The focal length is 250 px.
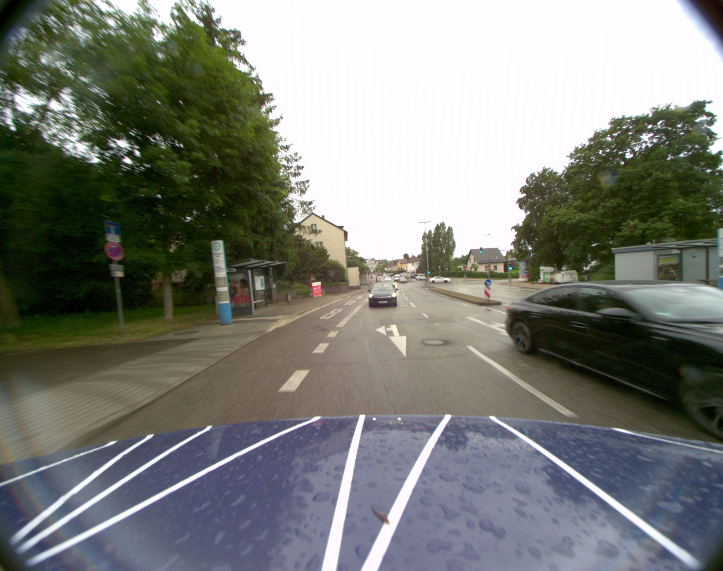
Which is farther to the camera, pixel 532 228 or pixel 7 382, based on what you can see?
pixel 532 228

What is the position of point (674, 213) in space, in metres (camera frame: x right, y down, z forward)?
(26.52, -6.37, 21.61)

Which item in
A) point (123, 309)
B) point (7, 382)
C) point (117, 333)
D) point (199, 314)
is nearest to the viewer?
point (7, 382)

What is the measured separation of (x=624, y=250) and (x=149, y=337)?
36493mm

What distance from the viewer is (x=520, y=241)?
40.2 meters

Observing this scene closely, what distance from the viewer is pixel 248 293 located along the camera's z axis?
12901 mm

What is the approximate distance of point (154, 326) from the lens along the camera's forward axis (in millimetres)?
9771

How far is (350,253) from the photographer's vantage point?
187 ft

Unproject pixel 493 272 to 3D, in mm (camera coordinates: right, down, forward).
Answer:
(37321, -4594, 72385)

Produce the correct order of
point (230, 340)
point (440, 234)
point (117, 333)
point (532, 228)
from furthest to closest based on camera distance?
point (440, 234) > point (532, 228) > point (117, 333) > point (230, 340)

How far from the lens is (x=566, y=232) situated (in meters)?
29.4

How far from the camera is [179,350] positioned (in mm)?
7116

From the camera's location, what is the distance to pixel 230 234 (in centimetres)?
1079

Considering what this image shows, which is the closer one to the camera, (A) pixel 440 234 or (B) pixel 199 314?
(B) pixel 199 314

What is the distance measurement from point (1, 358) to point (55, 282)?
24.5ft

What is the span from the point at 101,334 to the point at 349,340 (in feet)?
29.3

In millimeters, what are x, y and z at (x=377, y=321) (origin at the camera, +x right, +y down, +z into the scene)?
(654, 1436, 11072)

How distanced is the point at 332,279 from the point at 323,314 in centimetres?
2051

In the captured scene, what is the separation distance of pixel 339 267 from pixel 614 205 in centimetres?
3003

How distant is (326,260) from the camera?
116 feet

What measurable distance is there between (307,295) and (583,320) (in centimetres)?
2459

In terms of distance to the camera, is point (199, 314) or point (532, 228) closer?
point (199, 314)

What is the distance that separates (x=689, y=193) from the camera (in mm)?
22433
